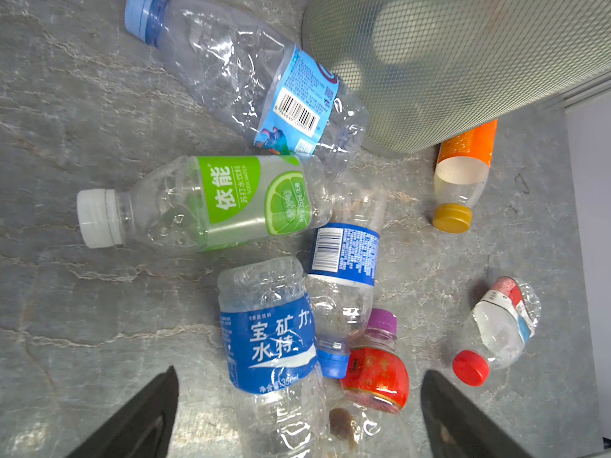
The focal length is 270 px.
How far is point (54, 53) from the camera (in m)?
0.188
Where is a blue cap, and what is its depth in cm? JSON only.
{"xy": [333, 363], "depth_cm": 21.5}
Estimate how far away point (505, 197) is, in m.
0.449
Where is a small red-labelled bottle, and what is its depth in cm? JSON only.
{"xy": [376, 381], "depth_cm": 21.7}
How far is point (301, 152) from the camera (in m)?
0.227
